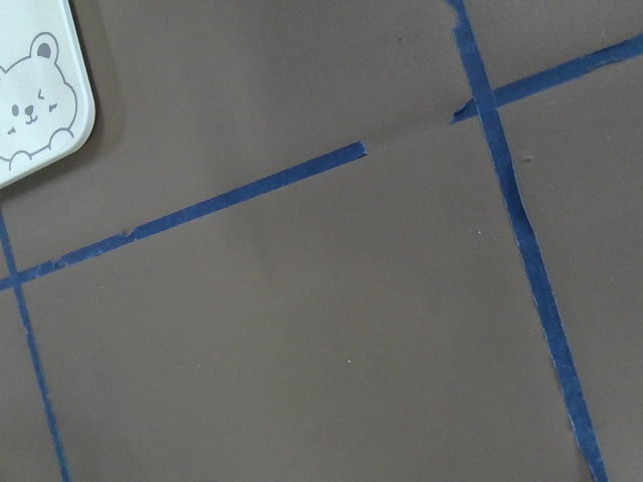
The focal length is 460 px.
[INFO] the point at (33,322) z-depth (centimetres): 39.2
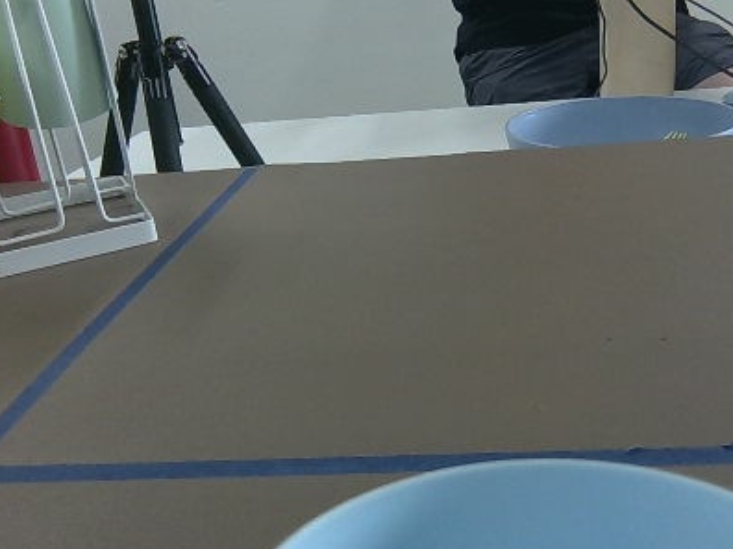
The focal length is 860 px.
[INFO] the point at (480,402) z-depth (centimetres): 31.9
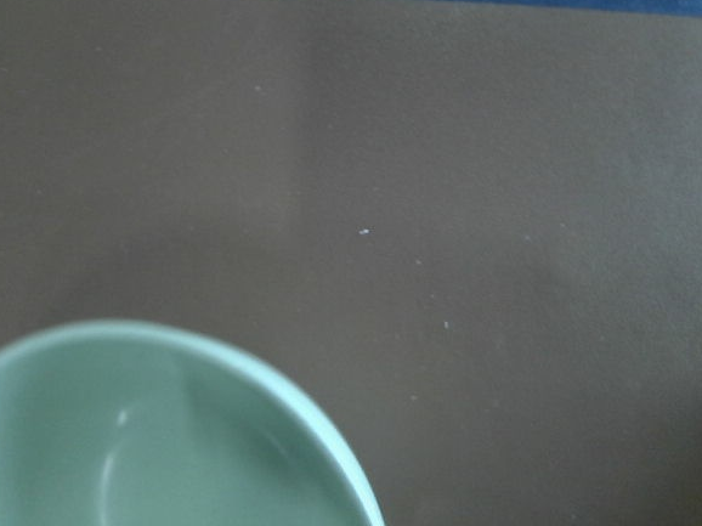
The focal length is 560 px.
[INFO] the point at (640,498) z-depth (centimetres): 19.1
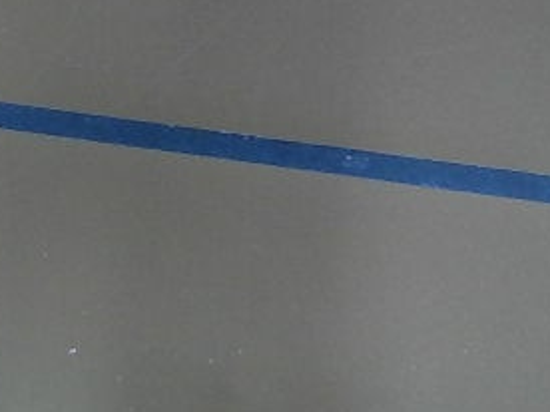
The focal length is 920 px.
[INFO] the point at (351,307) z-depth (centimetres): 33.9
